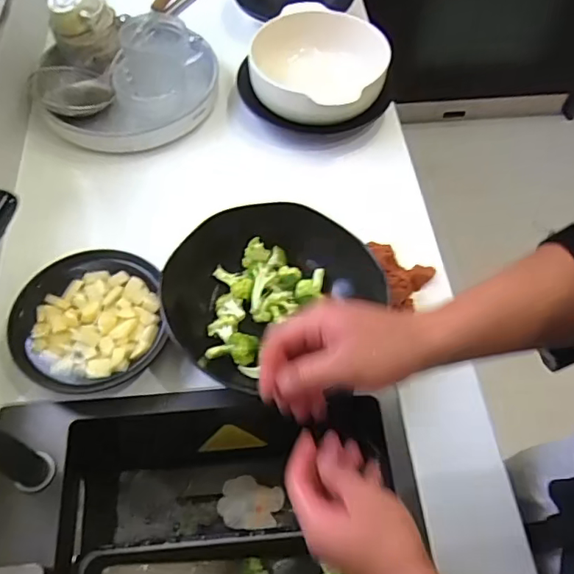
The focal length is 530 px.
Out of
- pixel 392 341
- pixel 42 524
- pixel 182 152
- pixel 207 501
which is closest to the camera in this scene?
pixel 392 341

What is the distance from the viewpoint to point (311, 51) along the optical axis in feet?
2.913

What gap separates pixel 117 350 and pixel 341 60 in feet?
1.985

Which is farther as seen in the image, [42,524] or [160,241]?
[160,241]

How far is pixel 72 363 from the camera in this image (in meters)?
0.599

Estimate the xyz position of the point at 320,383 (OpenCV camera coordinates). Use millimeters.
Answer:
(24, 72, 385)

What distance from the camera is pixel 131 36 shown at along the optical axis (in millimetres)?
872

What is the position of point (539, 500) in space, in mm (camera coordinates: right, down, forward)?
(289, 247, 603)

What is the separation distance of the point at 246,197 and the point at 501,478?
552 millimetres

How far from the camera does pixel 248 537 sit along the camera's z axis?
0.575 metres

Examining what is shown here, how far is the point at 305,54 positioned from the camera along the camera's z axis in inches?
35.01

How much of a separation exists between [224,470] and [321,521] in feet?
1.291

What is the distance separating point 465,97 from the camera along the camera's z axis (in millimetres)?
1991

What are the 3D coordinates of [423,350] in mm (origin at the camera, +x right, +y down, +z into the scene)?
(98, 47, 384)

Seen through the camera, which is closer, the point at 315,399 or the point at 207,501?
the point at 315,399

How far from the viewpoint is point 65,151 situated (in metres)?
0.812

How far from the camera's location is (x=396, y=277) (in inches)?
26.56

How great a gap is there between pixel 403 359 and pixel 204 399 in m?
0.303

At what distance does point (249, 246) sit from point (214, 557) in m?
0.380

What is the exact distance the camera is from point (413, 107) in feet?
6.469

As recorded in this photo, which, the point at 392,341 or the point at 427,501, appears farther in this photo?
the point at 427,501

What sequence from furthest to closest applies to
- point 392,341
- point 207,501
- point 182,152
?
1. point 182,152
2. point 207,501
3. point 392,341

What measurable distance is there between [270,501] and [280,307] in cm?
29.8
